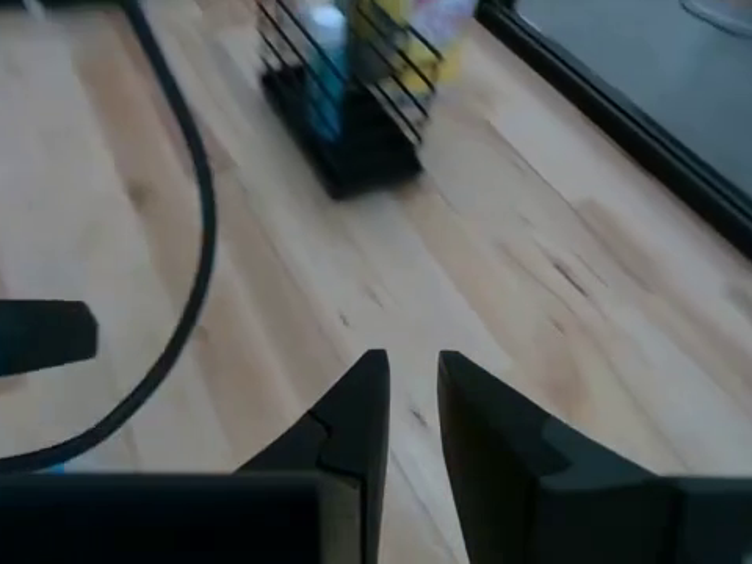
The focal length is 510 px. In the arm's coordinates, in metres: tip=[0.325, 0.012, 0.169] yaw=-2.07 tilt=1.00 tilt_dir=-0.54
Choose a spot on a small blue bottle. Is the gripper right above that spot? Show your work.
Small blue bottle: pixel (328, 99)
Spot straight below the gripper: (355, 534)
Gap right in the image ~ -0.029 m
Gap up in the image ~ 0.286 m
Image right, in the arm's axes = (cos(yaw), sin(yaw)) = (cos(-2.07), sin(-2.07)) = (-0.479, -0.878)
Image up, in the arm's axes = (-sin(yaw), cos(yaw)) = (0.878, -0.479)
Move = gap right * image right + gap up * image up = -0.029 * (-0.479, -0.878) + 0.286 * (0.878, -0.479) = (0.265, -0.112) m
Goal = tip + move = (0.325, 0.012) + (0.265, -0.112) = (0.590, -0.100) m
Length of the move = sqrt(0.265**2 + (-0.112)**2) = 0.288 m
Lined up (within 0.02 m)? 0.288 >= 0.02, so no
